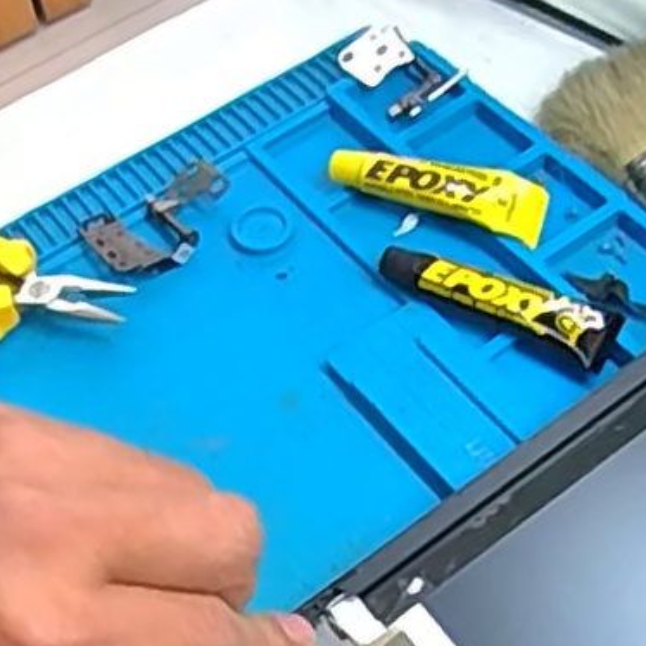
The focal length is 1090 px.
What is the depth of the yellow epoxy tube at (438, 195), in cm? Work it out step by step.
Endpoints: (334, 151), (545, 222)
Physical span ≈ 8.6 cm
Apparent span = sqrt((545 - 334)^2 + (222 - 151)^2) = 223 px
Depth = focal length * physical span / apparent span = 1090 * 8.6 / 223 = 42.0 cm
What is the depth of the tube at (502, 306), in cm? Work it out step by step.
Endpoints: (382, 254), (613, 347)
Physical span ≈ 8.9 cm
Apparent span = sqrt((613 - 382)^2 + (347 - 254)^2) = 249 px
Depth = focal length * physical span / apparent span = 1090 * 8.9 / 249 = 39.0 cm
